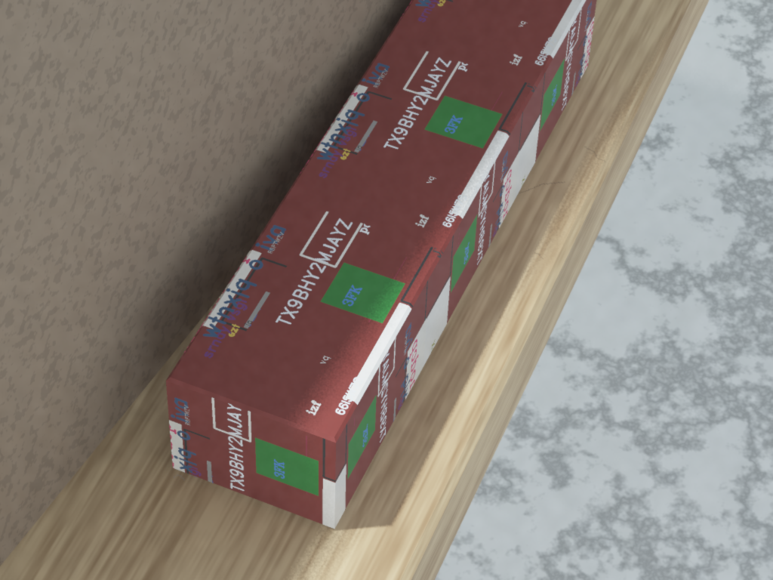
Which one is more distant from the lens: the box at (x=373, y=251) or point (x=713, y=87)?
Point (x=713, y=87).

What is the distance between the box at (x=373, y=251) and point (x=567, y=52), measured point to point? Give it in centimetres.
10.2cm.

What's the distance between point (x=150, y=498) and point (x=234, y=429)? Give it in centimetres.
3.4cm.

